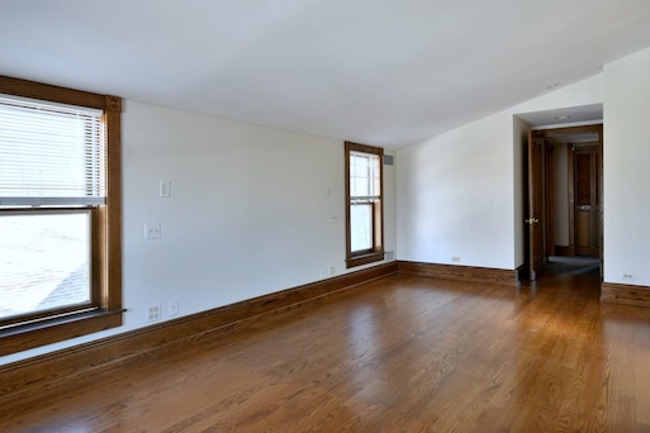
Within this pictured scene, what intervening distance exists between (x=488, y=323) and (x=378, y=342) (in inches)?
46.7

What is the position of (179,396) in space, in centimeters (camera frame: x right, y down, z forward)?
(-90, 112, 269)

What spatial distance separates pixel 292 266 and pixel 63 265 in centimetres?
224

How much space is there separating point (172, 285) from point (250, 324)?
3.00 ft

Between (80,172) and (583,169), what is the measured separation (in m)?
8.68

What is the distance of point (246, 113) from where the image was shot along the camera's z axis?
12.8ft

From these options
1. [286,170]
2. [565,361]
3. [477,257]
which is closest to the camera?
[565,361]

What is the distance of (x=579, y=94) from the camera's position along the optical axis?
4.93 m

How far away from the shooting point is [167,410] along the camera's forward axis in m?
2.51

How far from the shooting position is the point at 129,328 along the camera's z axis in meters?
3.30

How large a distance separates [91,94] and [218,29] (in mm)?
1179

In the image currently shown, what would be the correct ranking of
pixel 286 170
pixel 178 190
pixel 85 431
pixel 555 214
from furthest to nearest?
1. pixel 555 214
2. pixel 286 170
3. pixel 178 190
4. pixel 85 431

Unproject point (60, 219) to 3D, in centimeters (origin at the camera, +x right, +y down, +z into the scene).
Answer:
(-185, 2, 302)

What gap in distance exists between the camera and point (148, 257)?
134 inches

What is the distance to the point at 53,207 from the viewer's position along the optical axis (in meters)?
2.97

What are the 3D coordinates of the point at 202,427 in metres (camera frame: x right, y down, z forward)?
(-0.65, 1.12, 2.32)

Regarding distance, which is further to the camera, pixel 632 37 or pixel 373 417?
pixel 632 37

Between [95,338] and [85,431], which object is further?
[95,338]

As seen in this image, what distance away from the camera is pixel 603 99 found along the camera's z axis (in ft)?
15.1

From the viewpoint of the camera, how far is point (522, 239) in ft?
19.9

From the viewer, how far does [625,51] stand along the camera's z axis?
13.8 ft

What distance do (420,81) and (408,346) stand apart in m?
2.43

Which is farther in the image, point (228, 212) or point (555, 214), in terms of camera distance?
point (555, 214)
